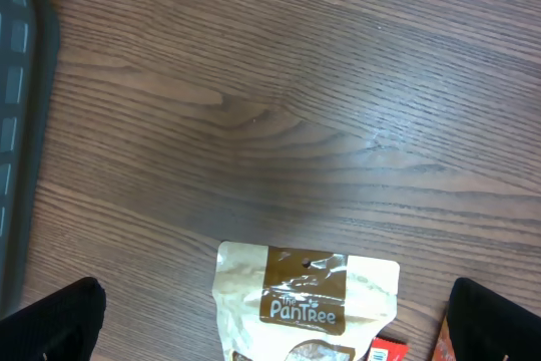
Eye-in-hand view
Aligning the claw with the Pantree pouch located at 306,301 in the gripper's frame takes 30 mm right and 137 mm down.
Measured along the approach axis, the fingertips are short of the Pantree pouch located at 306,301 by 129 mm.
